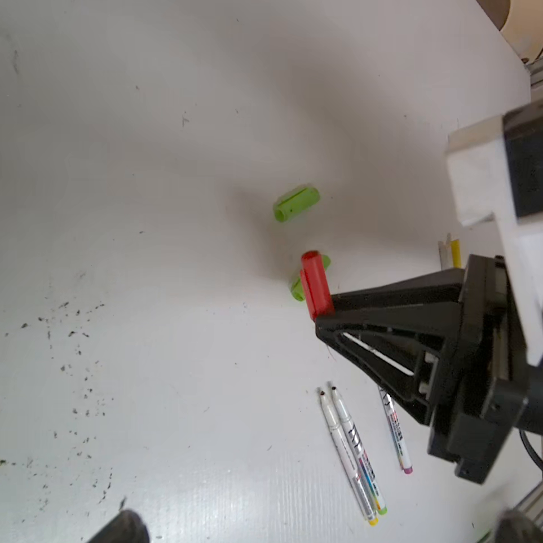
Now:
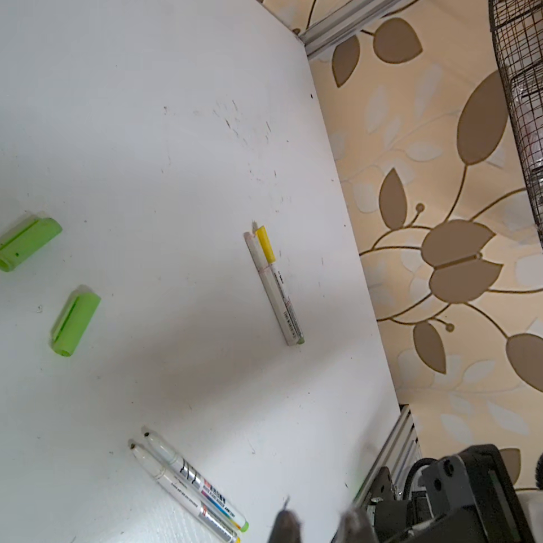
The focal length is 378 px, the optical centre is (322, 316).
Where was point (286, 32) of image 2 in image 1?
[516, 61]
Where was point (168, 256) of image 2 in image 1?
[379, 243]
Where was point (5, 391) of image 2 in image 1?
[258, 312]
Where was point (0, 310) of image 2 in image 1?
[269, 250]
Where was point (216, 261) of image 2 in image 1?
[413, 260]
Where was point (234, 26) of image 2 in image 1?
[473, 51]
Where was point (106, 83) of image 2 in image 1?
[369, 89]
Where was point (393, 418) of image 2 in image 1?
[534, 481]
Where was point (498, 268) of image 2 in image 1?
out of view
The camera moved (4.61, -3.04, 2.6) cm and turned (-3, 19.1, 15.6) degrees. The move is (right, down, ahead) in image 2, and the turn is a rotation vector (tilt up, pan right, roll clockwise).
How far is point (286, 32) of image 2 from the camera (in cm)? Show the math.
Match in image 1: (516, 61)
Lens distortion: small, but non-square pixels can throw off triangulation
Estimated depth ≈ 63.4 cm
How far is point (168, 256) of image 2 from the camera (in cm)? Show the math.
Match in image 1: (379, 243)
Lens distortion: small
Corrected for the turn = (379, 243) rotated by (3, -19.1, -15.6) degrees = (228, 226)
Parallax in x = 228 - 168 = 60 px
Pixels from centre = 228 - 322 = -94 px
Depth = (focal length × move right - pixels from centre × move ahead) / parallax = (378 × 4.61 - (-94) × 2.6) / 60 = (1742.58 - (-244.4)) / 60 = 1986.98 / 60 = 33.1 cm
